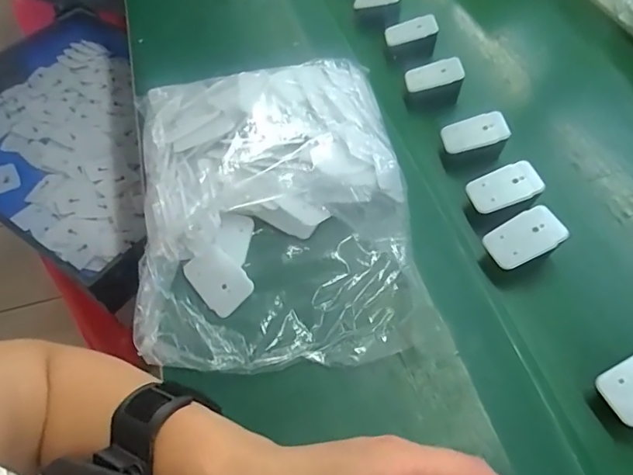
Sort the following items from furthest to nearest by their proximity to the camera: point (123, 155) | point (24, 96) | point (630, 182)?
point (24, 96) > point (123, 155) > point (630, 182)

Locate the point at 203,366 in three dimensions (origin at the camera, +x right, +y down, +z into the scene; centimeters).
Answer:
(-9.5, 10.8, 40.9)

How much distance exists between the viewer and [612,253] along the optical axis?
1.581ft

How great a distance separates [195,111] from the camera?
534 millimetres

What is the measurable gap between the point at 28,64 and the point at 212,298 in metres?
0.843

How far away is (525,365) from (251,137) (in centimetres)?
32.8

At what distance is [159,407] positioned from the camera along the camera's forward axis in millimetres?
267

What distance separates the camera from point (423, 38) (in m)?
0.640

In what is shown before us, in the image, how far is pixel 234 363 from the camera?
41.7 centimetres

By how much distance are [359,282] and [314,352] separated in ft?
0.262

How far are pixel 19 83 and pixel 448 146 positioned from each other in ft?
2.915

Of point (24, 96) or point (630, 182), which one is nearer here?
point (630, 182)

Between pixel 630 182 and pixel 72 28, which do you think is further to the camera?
pixel 72 28

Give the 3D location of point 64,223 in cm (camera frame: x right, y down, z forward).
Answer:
(-40.7, -2.3, 79.0)

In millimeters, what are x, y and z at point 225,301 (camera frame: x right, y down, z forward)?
(-84, 59, 450)

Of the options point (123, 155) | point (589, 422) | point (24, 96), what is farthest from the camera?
point (24, 96)

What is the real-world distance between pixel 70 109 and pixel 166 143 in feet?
1.834

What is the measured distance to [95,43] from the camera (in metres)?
1.028

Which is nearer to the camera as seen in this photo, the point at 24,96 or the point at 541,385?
the point at 541,385

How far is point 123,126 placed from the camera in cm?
91.7

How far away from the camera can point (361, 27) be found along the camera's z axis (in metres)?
0.719

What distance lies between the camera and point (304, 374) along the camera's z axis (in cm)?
41.9

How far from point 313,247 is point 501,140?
0.234 m
